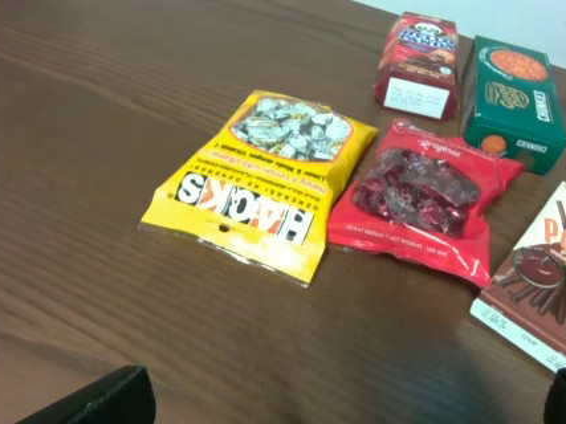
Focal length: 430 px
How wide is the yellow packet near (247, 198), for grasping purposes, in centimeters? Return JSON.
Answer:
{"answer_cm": 10}
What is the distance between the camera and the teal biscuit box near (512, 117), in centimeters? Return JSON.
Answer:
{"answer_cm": 35}
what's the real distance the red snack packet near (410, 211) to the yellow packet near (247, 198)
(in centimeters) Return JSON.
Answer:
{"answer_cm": 10}
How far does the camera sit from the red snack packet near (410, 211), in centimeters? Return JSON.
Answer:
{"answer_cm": 28}
